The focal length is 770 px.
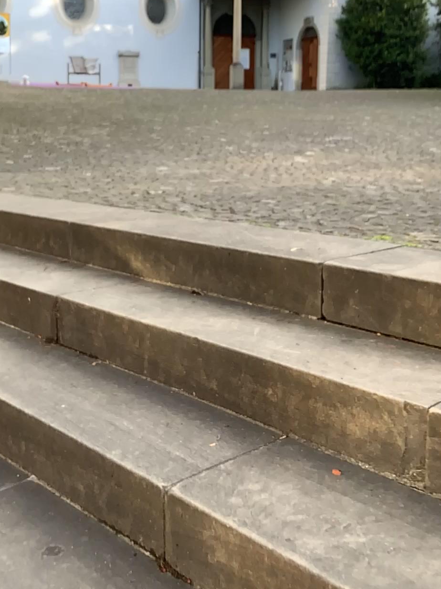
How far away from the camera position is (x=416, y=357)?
167 centimetres

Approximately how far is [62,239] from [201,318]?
108 centimetres

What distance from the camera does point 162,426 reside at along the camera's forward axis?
1.68 metres

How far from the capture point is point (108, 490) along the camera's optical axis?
5.05 feet

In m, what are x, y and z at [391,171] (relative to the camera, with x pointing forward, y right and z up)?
(4.58, 1.02, 0.73)

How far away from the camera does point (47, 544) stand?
1.49m

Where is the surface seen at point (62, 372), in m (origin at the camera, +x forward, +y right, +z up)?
(2.02, -0.41, -0.20)

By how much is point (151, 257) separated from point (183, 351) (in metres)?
0.64

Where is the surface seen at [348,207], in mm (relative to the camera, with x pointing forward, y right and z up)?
(3779, 629, 427)

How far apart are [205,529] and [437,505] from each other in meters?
0.40

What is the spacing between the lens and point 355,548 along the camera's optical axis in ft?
3.99

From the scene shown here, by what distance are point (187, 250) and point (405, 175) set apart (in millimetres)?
2536

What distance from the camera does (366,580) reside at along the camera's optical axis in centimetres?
114

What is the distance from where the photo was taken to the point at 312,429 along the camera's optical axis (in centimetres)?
157

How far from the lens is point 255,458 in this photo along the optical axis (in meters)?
1.52

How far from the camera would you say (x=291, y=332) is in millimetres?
1837
